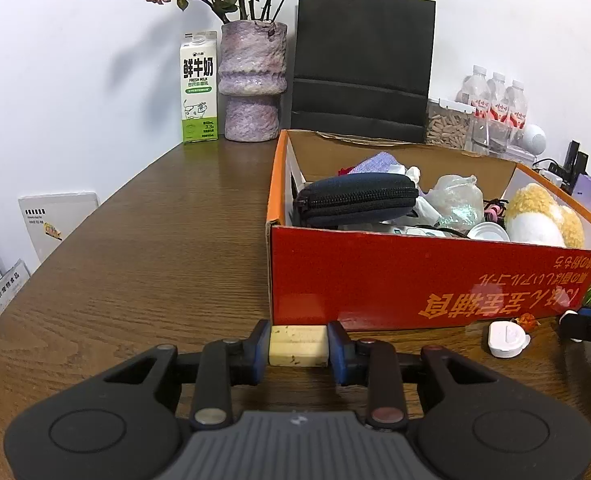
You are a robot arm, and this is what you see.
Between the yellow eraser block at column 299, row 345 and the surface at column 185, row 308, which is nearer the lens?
yellow eraser block at column 299, row 345
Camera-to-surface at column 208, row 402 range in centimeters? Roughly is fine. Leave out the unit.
6
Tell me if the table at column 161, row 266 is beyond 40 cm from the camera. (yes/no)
no
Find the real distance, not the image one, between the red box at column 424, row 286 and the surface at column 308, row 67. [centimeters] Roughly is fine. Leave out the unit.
48
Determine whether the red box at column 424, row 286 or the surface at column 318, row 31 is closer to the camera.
red box at column 424, row 286
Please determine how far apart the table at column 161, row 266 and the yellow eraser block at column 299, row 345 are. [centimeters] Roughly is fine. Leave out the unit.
14
